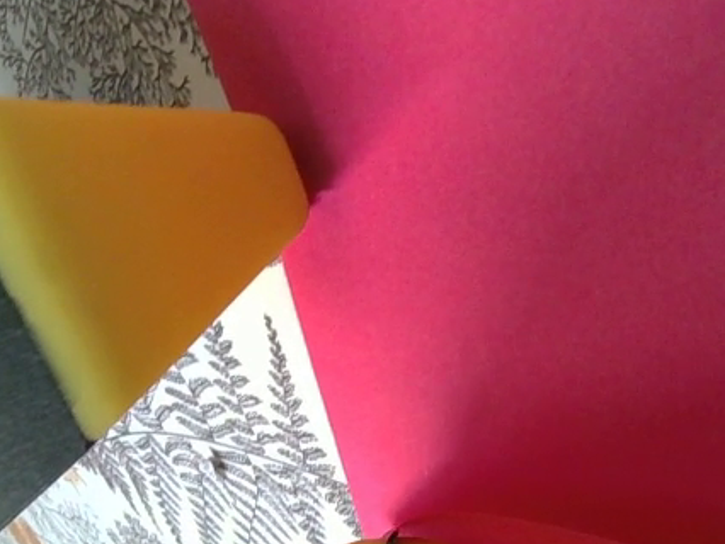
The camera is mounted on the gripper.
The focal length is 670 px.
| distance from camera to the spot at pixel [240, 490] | 151 mm |
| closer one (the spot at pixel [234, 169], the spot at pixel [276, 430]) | the spot at pixel [234, 169] |
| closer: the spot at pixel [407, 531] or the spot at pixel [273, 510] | the spot at pixel [407, 531] |
